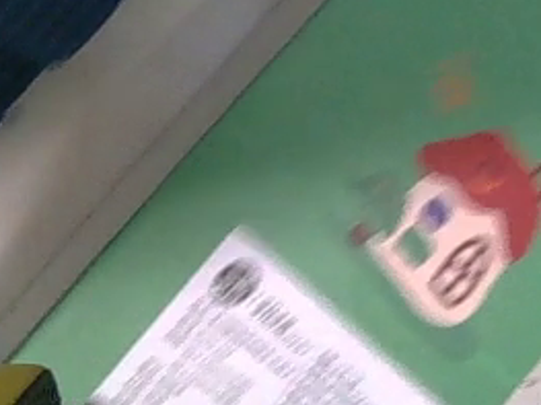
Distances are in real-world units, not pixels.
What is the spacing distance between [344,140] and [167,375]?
1.80 inches

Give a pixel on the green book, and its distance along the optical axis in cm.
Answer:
(472, 233), 14.7 cm

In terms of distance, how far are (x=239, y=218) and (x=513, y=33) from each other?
57 millimetres

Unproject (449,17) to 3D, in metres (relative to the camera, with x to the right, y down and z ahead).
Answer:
(0.030, -0.030, 0.130)

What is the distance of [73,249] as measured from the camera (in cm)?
12.7

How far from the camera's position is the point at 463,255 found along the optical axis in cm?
14.8

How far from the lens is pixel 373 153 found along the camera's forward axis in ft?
0.434

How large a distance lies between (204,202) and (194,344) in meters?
0.023

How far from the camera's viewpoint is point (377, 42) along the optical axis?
0.414 feet

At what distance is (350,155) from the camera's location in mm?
131

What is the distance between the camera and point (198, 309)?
12.8cm

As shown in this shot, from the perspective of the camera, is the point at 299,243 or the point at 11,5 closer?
the point at 11,5

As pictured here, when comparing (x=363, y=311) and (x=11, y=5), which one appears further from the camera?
(x=363, y=311)

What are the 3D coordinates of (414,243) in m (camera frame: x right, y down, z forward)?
(0.025, 0.007, 0.142)

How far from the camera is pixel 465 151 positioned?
0.460 ft

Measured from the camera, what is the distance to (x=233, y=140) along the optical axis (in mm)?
122
